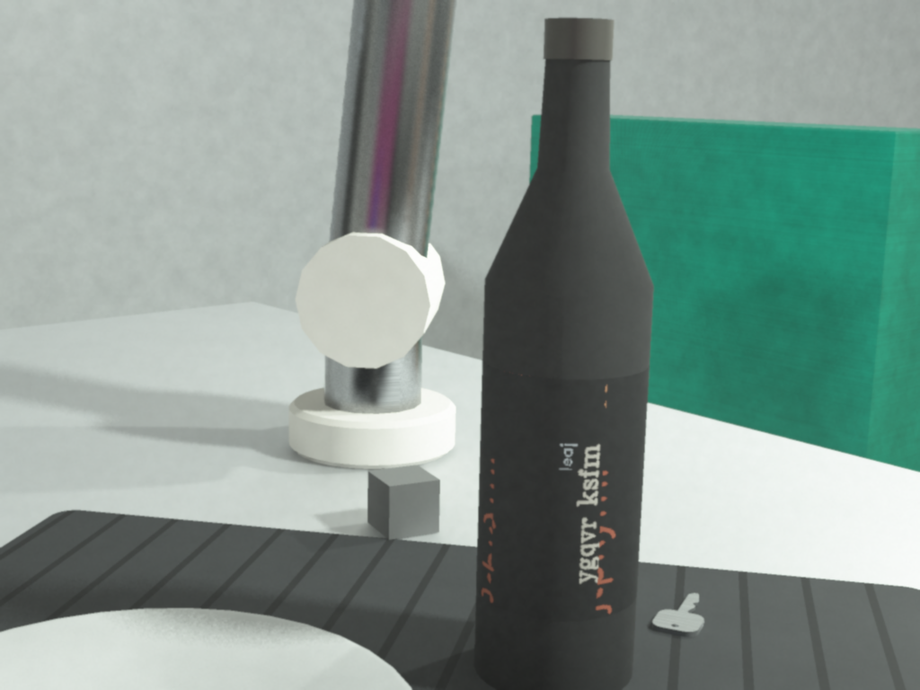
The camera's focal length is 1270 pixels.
So how far away from us is the cube @ (403,501) in this picture? (Unit: centimetres)
77
Along the viewing direction, how far away is the point at (420,271)? (Unit: centimetres)
89
What's the camera's distance to the point at (240,626)? (Unit: centimetres)
60
